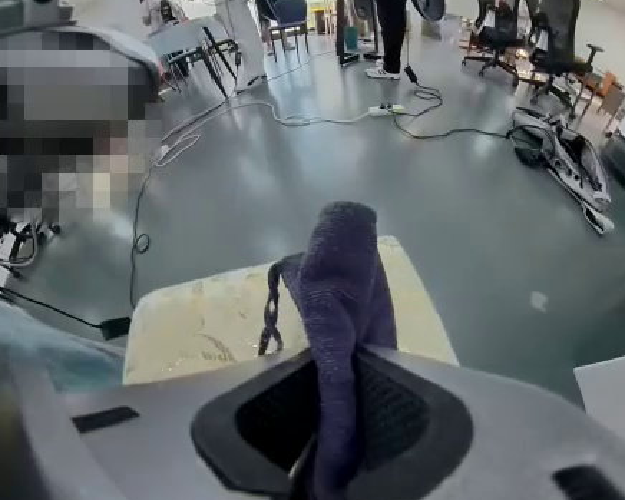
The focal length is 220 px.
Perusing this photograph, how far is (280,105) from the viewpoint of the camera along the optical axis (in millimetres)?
1283

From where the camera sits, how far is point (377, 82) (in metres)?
1.311

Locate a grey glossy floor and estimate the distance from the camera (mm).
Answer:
(475, 215), 614 mm

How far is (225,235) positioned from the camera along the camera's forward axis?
0.760 meters

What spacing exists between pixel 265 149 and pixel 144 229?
0.697 metres

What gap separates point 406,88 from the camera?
1.206 meters

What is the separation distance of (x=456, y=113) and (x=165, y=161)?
1804 mm

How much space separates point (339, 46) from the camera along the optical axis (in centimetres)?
162.3

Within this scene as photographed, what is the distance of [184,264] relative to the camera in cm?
73.0

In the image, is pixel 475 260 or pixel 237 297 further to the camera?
pixel 475 260

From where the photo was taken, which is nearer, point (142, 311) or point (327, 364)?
point (327, 364)

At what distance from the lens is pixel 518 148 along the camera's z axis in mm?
729

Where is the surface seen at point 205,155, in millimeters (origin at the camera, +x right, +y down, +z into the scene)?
(-608, -518, 1090)

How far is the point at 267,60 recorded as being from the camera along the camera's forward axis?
219.6cm

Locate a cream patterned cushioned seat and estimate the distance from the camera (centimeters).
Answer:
(201,314), 14.7 centimeters

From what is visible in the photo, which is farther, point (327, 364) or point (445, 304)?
point (445, 304)

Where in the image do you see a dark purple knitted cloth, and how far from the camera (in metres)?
(343,287), 0.094 metres

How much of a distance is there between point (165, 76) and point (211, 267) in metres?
3.416

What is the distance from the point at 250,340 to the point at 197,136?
1552 mm

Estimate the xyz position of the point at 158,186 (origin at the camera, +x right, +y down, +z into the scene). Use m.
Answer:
(-0.849, -0.328, 1.030)
